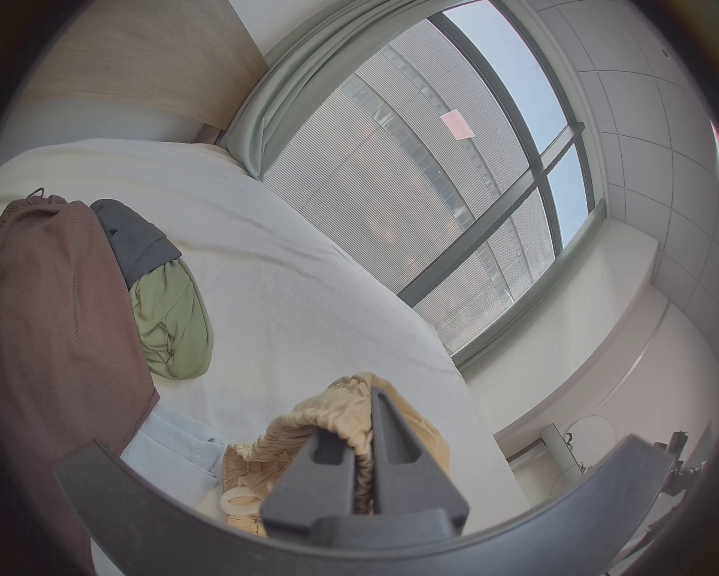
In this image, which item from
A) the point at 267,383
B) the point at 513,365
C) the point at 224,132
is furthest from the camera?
the point at 513,365

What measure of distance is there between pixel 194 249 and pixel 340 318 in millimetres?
375

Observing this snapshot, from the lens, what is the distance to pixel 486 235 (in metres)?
1.252

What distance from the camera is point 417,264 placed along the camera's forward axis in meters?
1.442

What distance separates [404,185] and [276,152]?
76.4 cm

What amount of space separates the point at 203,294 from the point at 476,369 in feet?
7.360

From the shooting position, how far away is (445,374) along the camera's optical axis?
0.887 metres

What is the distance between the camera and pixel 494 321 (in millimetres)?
1675

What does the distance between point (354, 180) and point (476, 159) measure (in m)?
0.886

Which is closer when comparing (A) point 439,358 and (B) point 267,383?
(B) point 267,383

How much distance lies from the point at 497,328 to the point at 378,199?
64.95 inches

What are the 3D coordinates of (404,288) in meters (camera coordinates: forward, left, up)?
(1.532, -0.365, 0.001)

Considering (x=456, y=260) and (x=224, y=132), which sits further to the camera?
(x=456, y=260)

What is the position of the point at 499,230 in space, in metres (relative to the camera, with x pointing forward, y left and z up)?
(1.281, -1.097, 0.457)

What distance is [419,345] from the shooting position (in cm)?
89.2

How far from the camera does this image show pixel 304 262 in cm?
59.9

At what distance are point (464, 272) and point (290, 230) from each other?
1310 mm

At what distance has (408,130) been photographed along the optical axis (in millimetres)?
937

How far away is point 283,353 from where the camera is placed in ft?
0.957

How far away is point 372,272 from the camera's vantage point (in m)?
1.403

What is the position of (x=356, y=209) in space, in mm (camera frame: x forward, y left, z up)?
(1147, 16, 484)

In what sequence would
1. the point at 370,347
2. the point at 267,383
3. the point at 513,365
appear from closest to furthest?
1. the point at 267,383
2. the point at 370,347
3. the point at 513,365

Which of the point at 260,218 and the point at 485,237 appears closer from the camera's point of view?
the point at 260,218
